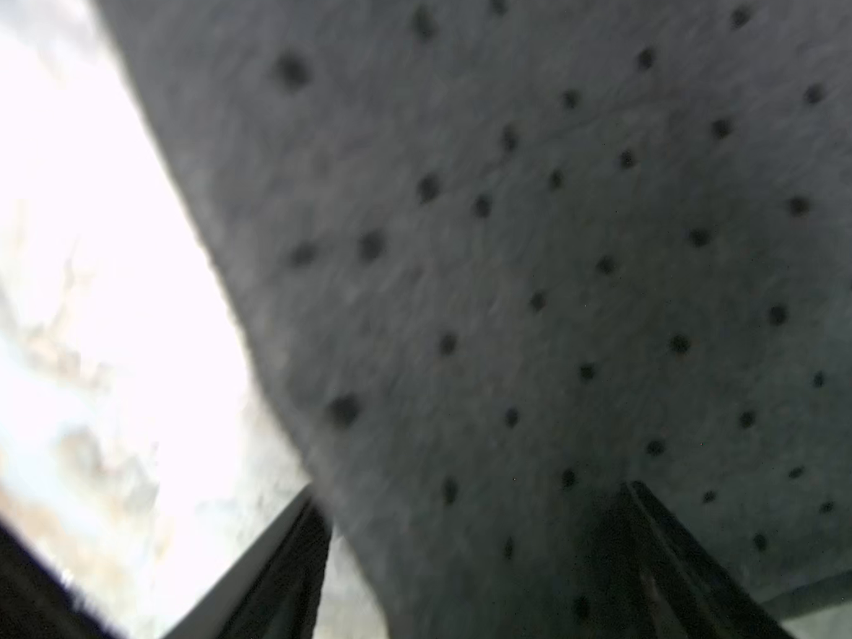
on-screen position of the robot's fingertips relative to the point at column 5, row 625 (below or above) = above
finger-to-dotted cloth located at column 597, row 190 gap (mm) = 73
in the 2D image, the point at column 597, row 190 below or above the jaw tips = above
